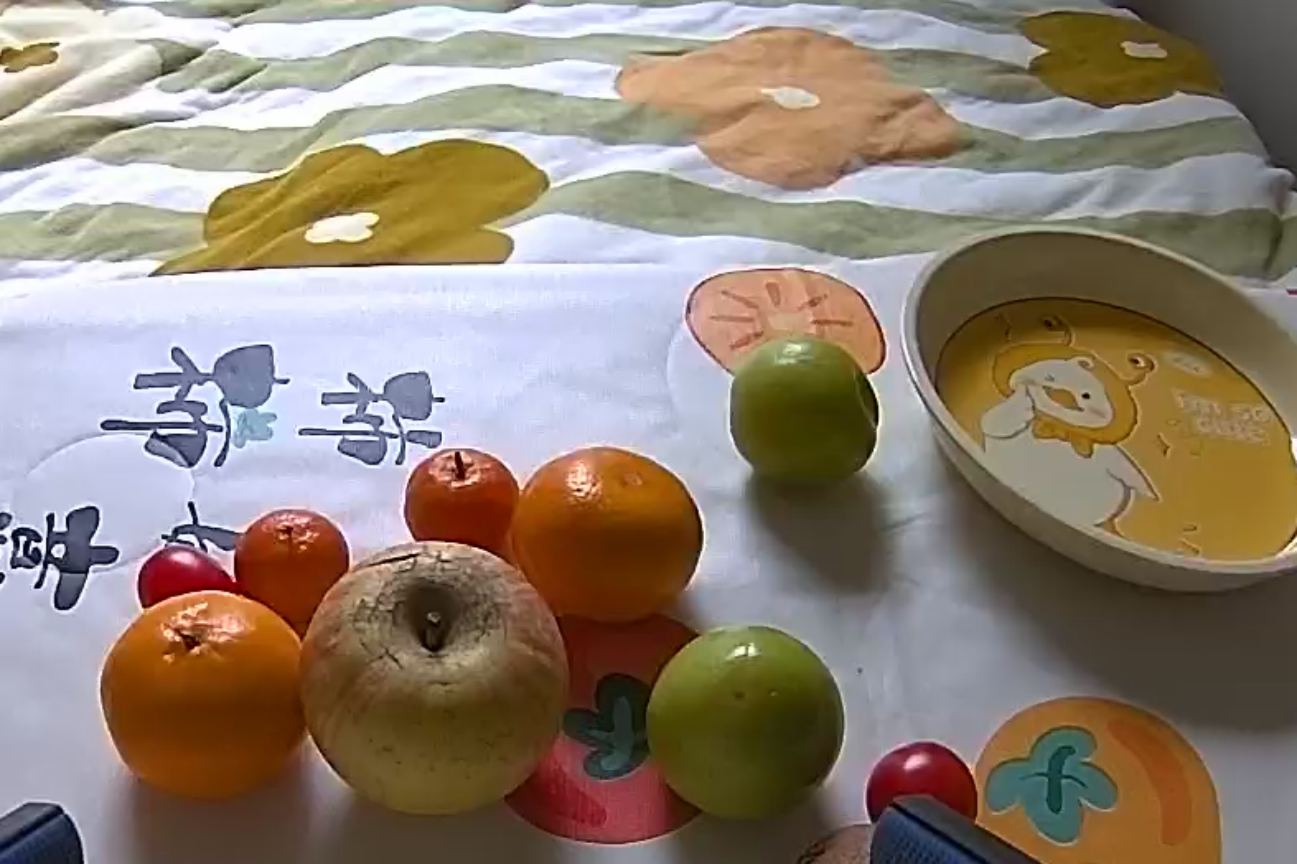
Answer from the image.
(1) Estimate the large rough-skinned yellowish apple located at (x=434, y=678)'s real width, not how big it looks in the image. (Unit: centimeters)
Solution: 7.0 centimeters, roughly.
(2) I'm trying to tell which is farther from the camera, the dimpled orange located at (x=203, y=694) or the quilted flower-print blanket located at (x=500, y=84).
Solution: That's the quilted flower-print blanket.
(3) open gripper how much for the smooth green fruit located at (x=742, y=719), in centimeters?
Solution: I'd put it at 5.3 centimeters.
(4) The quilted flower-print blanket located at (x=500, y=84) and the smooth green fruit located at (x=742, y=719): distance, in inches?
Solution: About 31.4 inches, straight-line.
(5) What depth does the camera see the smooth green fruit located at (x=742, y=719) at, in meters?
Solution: Roughly 0.314 meters from the viewpoint.
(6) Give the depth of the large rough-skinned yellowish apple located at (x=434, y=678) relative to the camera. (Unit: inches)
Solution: It's 12.0 inches away.
